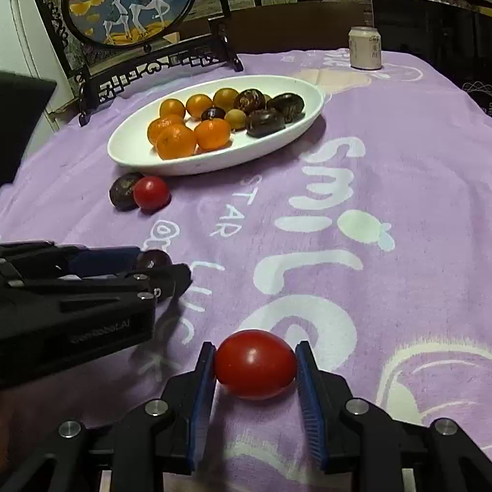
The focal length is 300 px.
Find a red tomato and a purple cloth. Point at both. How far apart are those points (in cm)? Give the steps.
Red tomato: at (254, 364), depth ≈ 10.9 cm
Purple cloth: at (432, 229), depth ≈ 18.2 cm
Difference in the image plane ≈ 13.9 cm
Depth difference = 18.2 - 10.9 = 7.3 cm
Total distance = sqrt(difference in the image plane^2 + depth difference^2) = sqrt(13.9^2 + 7.3^2) = 15.7 cm
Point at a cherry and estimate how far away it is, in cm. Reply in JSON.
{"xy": [154, 259], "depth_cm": 18.2}
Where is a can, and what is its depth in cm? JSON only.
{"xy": [364, 47], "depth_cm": 42.1}
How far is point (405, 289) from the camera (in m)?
0.157
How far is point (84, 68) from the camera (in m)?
0.489
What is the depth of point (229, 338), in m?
0.118
